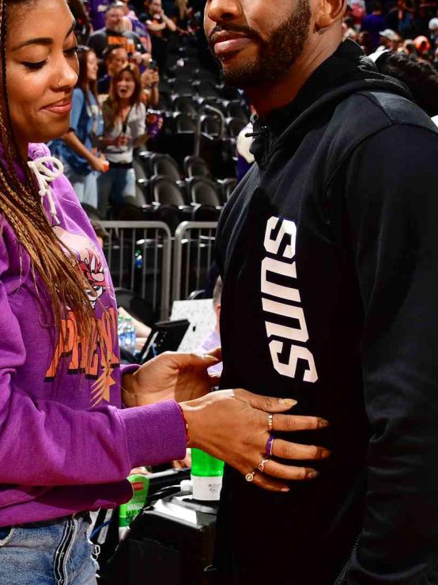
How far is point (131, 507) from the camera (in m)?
2.268
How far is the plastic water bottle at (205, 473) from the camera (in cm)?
217.8
